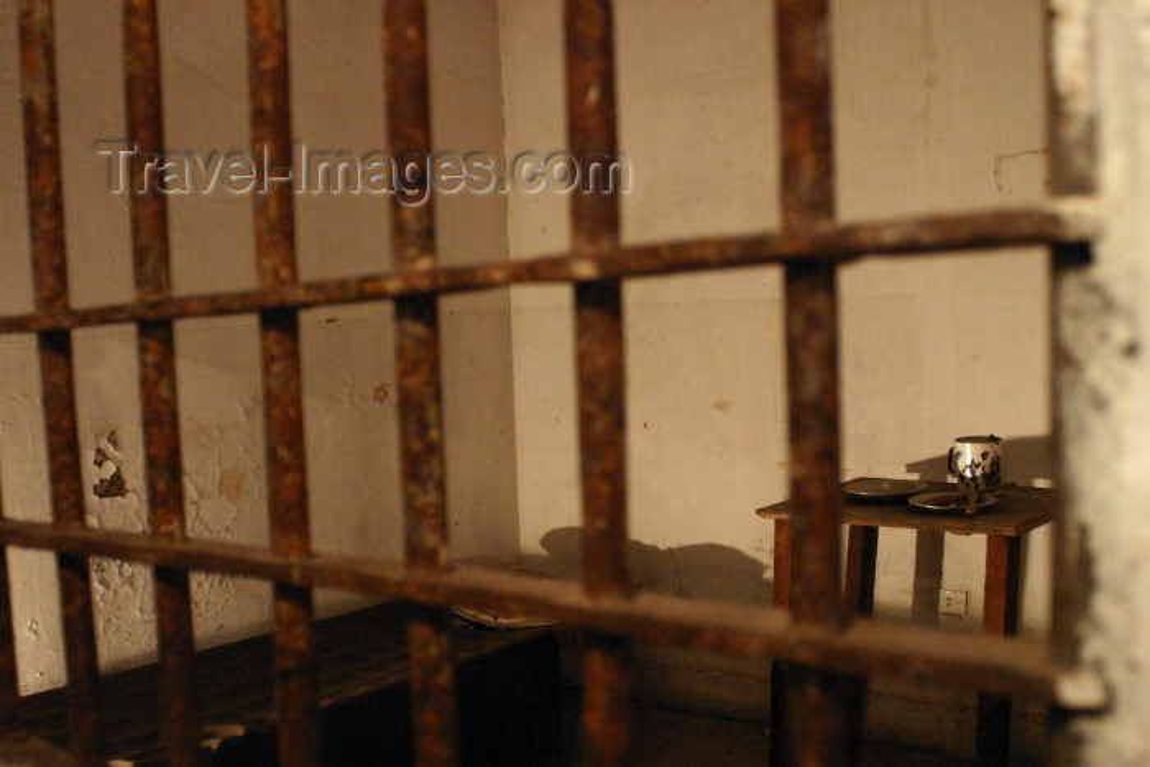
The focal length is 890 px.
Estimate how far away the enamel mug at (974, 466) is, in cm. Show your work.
Edge pixels: (981, 435), (981, 490)
Actual span ≈ 11.4 cm
Apparent span = 490 − 435 = 55 px
Distance = focal length × actual span / apparent span = 890 × 11.4 / 55 = 184.5 cm
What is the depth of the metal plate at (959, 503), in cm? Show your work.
Edge pixels: (908, 501), (999, 501)
Actual span ≈ 18.5 cm
Apparent span = 999 − 908 = 91 px
Distance = focal length × actual span / apparent span = 890 × 18.5 / 91 = 180.9 cm
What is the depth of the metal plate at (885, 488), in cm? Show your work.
Edge pixels: (842, 490), (929, 486)
Actual span ≈ 19.5 cm
Apparent span = √((929 − 842)² + (490 − 486)²) = 87 px
Distance = focal length × actual span / apparent span = 890 × 19.5 / 87 = 199.5 cm
